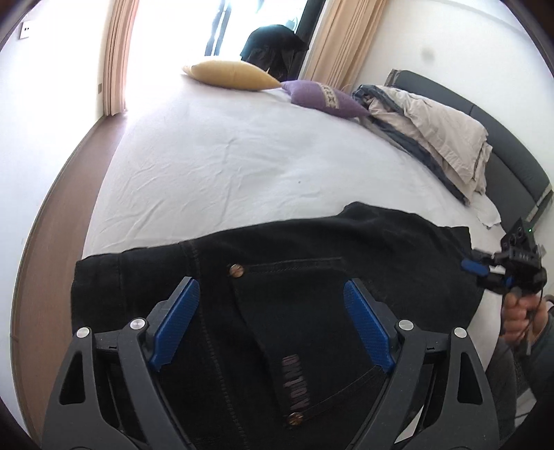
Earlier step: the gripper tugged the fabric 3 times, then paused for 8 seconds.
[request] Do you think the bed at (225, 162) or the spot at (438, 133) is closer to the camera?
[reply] The bed at (225, 162).
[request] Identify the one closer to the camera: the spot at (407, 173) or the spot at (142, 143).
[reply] The spot at (142, 143).
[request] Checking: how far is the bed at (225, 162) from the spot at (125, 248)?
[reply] 7.6 inches.
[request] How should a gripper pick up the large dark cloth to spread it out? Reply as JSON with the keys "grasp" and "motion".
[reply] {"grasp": "pinch a corner or edge of the cloth", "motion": "lift it slightly and pull slowly outward so it doesn't bunch up"}
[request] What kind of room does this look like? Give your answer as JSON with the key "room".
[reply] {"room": "bedroom"}
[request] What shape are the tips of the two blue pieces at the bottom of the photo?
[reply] They taper to rounded points.
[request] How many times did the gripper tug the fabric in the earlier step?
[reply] It tugged the fabric 3 times.
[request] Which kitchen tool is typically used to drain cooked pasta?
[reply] A colander
